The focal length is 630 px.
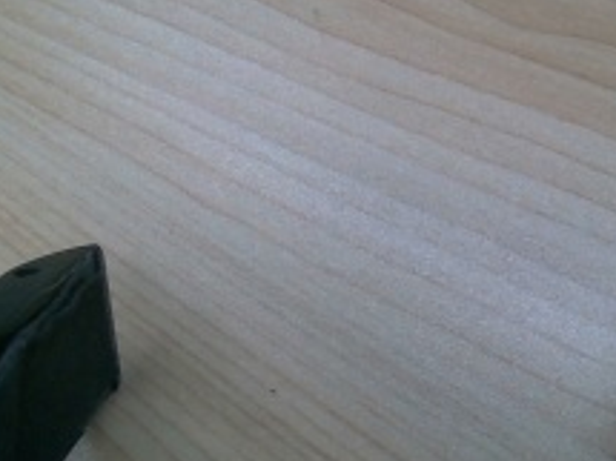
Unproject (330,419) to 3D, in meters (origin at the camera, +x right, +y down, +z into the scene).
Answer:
(0.004, 0.029, 0.095)

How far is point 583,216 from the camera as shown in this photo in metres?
0.106

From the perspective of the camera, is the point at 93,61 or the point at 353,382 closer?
the point at 353,382

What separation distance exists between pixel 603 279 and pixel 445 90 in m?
0.046

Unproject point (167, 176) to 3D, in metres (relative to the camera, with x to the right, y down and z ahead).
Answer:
(-0.025, -0.010, 0.116)

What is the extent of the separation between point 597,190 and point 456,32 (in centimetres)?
4.3

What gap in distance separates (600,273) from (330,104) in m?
0.058

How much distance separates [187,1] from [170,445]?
89 millimetres

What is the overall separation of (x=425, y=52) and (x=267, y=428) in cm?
7.7

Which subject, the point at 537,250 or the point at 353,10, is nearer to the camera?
the point at 537,250

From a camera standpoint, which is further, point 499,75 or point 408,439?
point 499,75

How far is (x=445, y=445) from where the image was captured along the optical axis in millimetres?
92

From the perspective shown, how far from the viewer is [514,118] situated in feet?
0.377

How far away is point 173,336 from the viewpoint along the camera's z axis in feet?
0.336

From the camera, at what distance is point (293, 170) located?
0.374 feet

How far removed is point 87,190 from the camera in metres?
0.116

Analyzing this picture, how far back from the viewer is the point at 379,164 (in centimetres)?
11.3

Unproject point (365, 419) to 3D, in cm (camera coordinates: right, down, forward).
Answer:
(0.9, 2.9, 9.4)

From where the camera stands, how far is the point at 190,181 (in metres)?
0.115

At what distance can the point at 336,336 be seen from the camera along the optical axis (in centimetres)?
10.0

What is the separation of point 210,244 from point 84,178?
0.091 ft
